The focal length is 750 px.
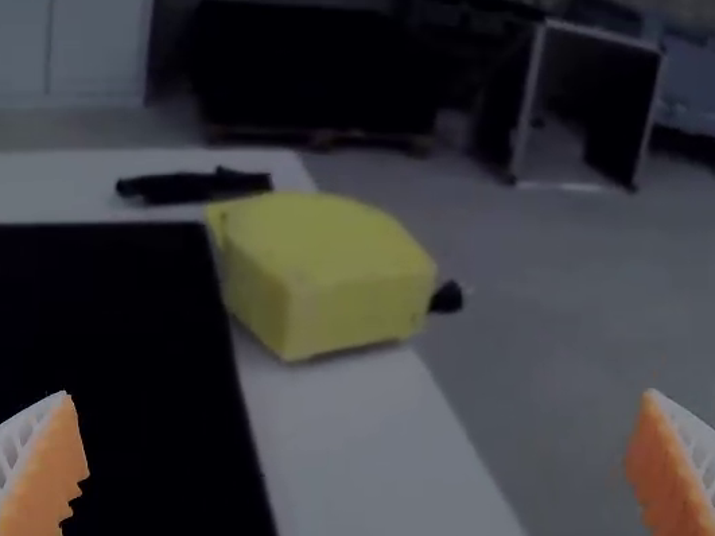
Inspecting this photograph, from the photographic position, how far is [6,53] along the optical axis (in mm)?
3129

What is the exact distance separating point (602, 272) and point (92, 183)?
216.0 cm

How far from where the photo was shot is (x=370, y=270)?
2.170 feet

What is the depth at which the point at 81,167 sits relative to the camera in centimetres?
99.2

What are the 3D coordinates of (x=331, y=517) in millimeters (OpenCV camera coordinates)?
(-18, 183, 524)

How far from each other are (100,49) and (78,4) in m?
0.270

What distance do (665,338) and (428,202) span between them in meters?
1.106

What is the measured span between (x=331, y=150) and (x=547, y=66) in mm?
1056

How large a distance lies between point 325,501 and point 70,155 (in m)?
0.722

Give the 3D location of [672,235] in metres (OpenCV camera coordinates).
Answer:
(1.471, -0.165, 3.187)

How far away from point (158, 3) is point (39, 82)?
867mm

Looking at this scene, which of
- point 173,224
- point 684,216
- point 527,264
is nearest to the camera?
point 173,224

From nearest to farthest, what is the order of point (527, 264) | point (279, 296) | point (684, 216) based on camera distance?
point (279, 296) → point (527, 264) → point (684, 216)

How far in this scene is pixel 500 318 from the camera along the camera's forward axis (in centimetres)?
226.4

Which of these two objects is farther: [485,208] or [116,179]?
[485,208]

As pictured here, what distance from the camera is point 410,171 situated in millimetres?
3223

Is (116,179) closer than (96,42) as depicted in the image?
Yes

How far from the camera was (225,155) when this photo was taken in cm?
111.1

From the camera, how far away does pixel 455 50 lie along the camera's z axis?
3.945 m

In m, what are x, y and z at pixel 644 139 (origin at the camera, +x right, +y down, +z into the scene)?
(1.450, -0.661, 3.456)

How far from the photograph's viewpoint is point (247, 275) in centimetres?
66.5

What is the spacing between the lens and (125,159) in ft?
3.423

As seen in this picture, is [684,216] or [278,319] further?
[684,216]
